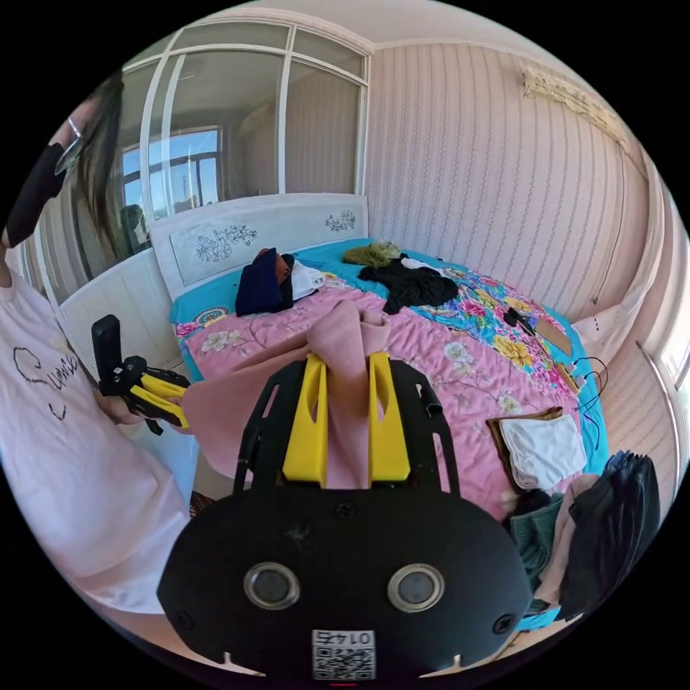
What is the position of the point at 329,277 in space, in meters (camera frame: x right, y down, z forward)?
(-0.087, -0.395, 1.029)

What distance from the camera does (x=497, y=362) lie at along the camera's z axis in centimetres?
59.8

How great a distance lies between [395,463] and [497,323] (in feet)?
3.368

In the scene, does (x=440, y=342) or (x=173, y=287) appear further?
(x=173, y=287)

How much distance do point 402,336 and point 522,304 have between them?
1059mm

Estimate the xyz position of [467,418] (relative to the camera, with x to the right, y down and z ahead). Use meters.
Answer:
(0.310, 0.169, 0.443)

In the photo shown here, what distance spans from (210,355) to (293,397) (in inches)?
25.62

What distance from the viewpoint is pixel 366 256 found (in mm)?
1221

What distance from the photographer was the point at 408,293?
891 mm

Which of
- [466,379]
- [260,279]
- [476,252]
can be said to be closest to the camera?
[466,379]

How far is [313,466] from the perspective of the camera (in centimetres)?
6.0

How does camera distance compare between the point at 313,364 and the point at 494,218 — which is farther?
the point at 494,218

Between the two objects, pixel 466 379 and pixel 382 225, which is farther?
pixel 382 225

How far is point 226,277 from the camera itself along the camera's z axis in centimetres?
100.7

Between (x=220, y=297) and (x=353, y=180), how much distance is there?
1615mm

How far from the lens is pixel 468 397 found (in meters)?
0.485

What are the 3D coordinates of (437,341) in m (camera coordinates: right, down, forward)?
(0.314, -0.035, 0.649)

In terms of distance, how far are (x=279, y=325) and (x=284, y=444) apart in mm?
687

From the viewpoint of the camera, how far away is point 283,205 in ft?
3.560

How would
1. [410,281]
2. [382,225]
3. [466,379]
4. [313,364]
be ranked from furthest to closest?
[382,225]
[410,281]
[466,379]
[313,364]

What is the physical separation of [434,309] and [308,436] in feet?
2.987

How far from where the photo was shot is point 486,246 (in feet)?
3.926

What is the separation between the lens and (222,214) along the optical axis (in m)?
0.850
